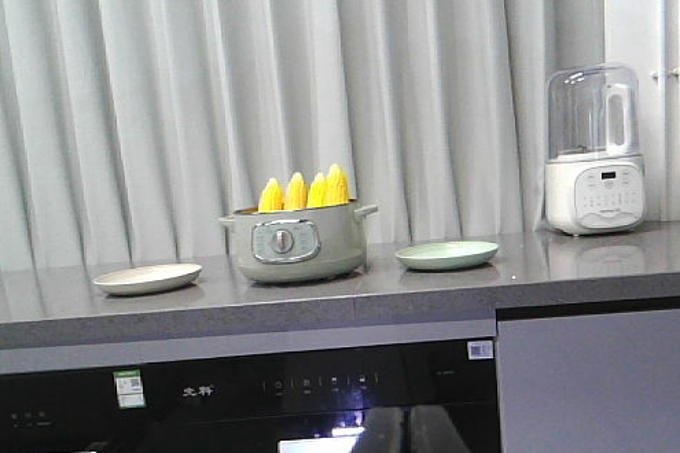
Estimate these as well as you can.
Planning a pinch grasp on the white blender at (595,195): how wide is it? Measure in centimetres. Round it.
about 20 cm
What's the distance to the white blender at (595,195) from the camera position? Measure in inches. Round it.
about 56 in
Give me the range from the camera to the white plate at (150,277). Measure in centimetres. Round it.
about 138 cm
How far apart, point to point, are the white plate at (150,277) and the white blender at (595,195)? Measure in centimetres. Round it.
about 92 cm
